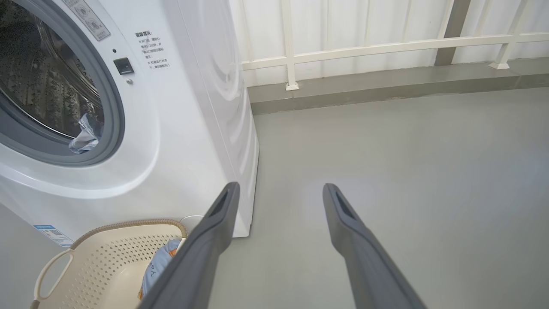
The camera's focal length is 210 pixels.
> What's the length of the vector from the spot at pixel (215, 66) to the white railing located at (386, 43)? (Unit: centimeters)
My estimate is 98.1 centimetres.
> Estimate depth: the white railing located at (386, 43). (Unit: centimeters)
Depth: 102.9 centimetres.
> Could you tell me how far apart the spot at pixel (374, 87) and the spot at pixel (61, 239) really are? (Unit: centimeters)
Looks like 130.2 centimetres.
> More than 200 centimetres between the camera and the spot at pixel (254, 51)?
No.
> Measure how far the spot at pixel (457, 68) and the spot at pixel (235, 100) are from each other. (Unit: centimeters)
Roughly 122.3 centimetres.
